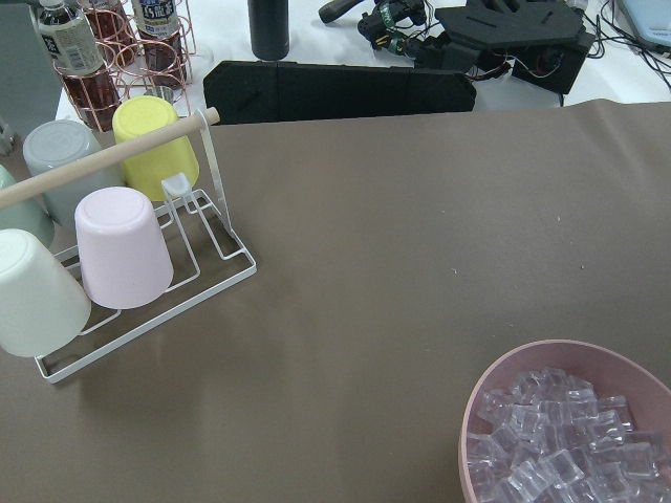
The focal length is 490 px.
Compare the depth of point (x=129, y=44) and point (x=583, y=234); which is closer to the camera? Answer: point (x=583, y=234)
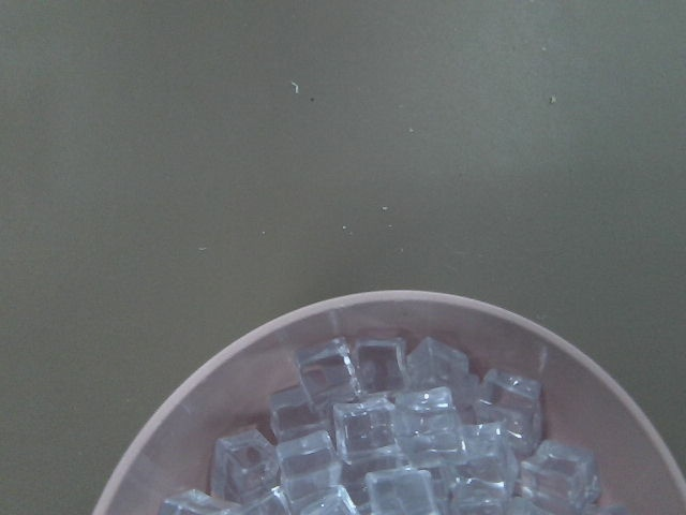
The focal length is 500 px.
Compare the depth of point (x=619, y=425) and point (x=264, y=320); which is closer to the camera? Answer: point (x=619, y=425)
